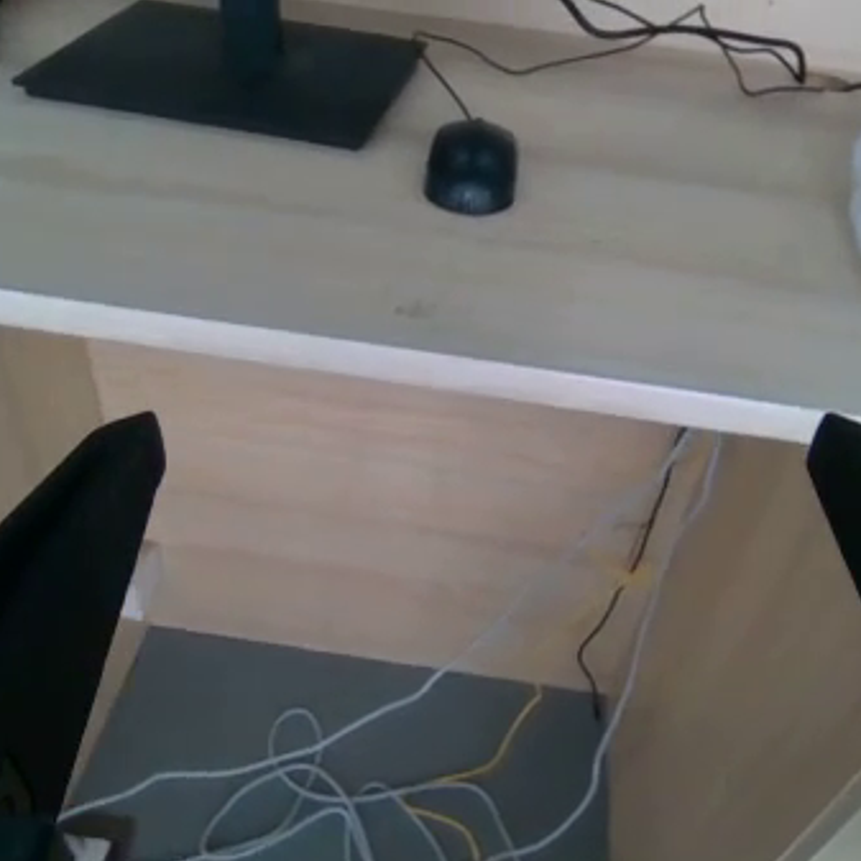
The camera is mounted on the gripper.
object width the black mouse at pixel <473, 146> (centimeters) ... 5
